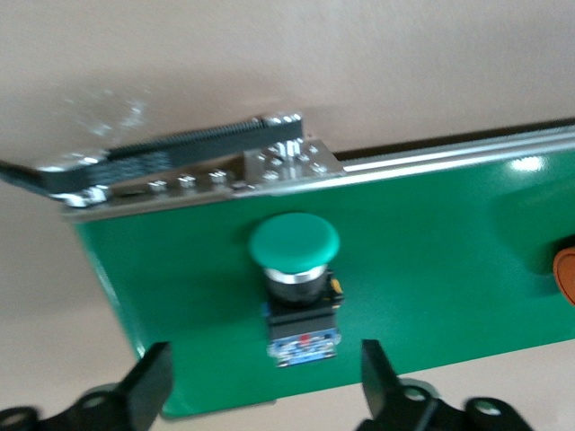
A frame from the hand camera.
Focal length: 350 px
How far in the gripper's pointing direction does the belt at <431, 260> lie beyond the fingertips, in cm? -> 3.3 cm.
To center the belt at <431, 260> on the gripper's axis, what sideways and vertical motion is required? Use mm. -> Right: 89 mm; up: 36 mm.
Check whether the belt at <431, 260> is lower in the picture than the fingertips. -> No.
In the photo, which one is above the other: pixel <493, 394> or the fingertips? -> The fingertips.
